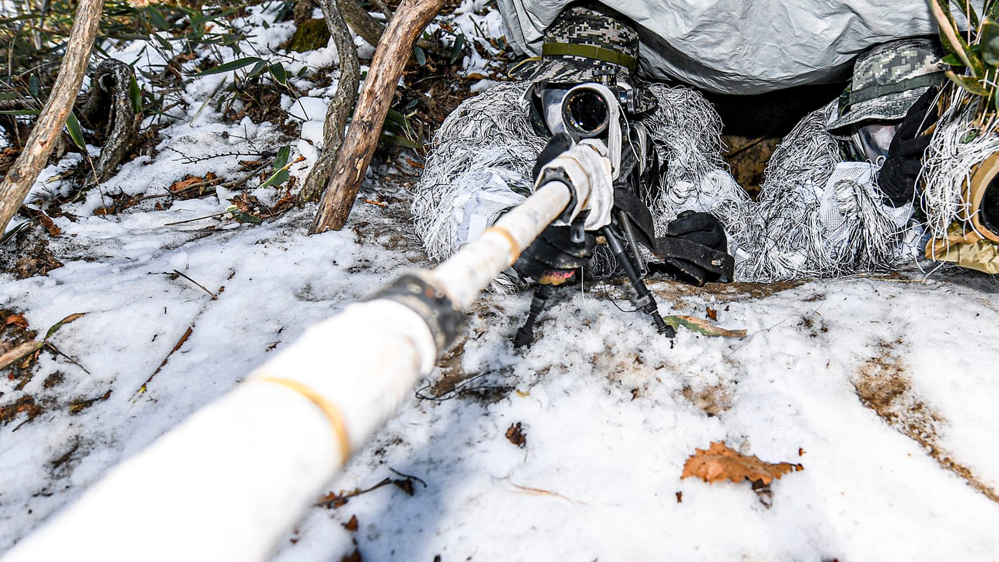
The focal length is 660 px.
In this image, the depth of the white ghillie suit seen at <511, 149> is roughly 125.9 centimetres.
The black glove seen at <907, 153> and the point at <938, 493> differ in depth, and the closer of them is the point at <938, 493>.
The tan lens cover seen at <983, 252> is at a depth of 95.9 centimetres.
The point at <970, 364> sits 90.1 centimetres from the camera.
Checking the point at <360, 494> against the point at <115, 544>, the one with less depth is the point at <115, 544>.
